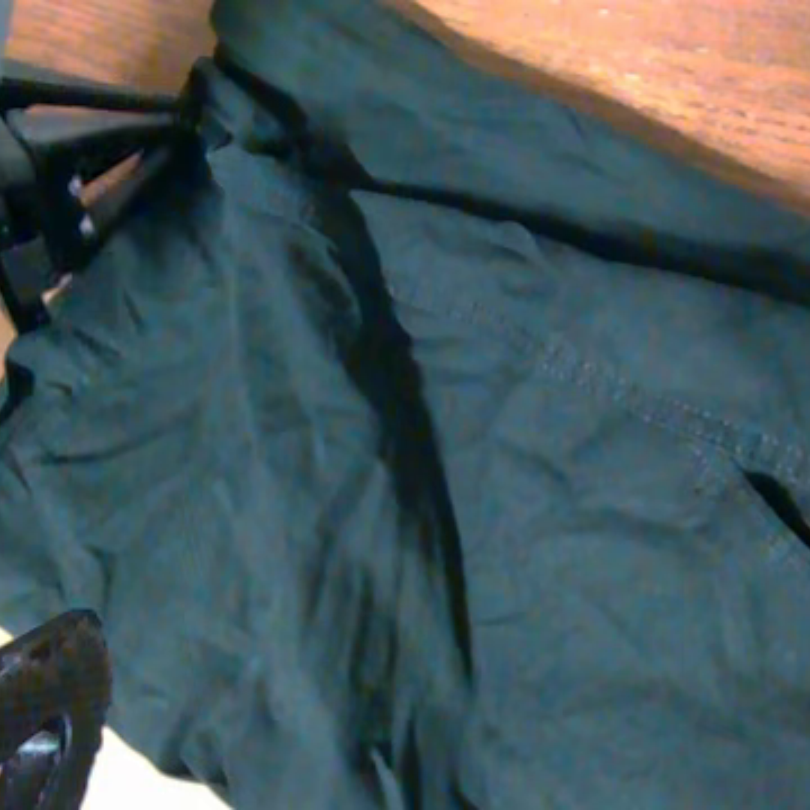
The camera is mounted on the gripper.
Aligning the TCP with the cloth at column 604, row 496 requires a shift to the right.
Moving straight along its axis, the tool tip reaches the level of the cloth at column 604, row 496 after 0.144 meters.
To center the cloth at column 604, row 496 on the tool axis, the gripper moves 0.048 meters right and 0.063 meters down.
